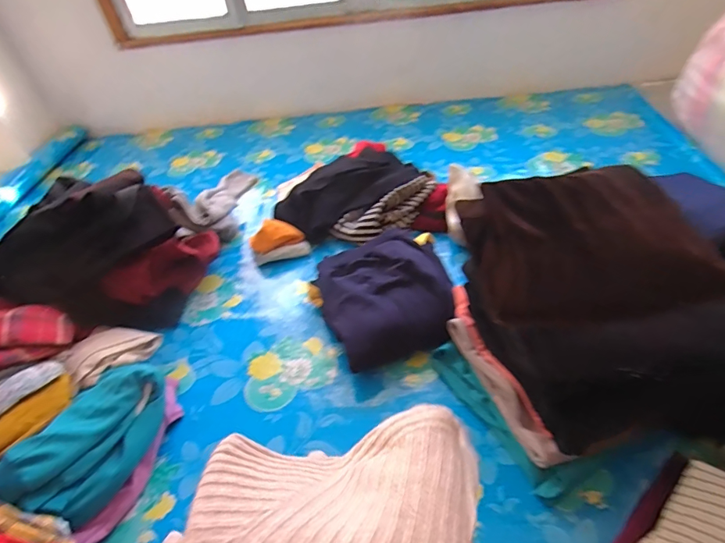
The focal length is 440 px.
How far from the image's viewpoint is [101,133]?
1.730 metres

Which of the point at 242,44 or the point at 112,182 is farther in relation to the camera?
the point at 242,44

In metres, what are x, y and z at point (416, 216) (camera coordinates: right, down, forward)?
(0.145, -0.148, 1.165)

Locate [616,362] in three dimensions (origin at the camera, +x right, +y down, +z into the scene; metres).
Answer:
(0.347, 0.124, 0.584)

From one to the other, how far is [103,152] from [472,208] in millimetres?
1590

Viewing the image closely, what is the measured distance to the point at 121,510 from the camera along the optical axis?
0.726 m

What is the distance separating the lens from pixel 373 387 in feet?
2.778

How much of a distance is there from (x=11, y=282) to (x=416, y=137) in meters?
1.205

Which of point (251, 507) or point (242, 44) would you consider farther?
point (242, 44)

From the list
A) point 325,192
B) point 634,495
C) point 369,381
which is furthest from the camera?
point 325,192

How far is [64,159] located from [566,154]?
1779mm

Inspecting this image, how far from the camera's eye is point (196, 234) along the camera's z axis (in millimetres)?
1131

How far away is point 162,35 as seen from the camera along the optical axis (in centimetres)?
149.6

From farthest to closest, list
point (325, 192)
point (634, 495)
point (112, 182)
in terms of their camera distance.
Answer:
point (325, 192) > point (112, 182) > point (634, 495)

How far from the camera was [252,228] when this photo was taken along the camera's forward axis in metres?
1.313

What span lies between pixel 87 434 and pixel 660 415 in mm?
931

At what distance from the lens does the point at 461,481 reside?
36.0 centimetres

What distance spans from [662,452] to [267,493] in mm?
682

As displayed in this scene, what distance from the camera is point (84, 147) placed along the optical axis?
5.568 feet

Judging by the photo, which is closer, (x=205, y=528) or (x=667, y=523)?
(x=205, y=528)

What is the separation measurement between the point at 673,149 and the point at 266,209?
4.098ft

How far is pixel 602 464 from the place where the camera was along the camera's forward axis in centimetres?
69.1

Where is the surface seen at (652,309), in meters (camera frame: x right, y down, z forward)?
(0.370, 0.048, 0.544)
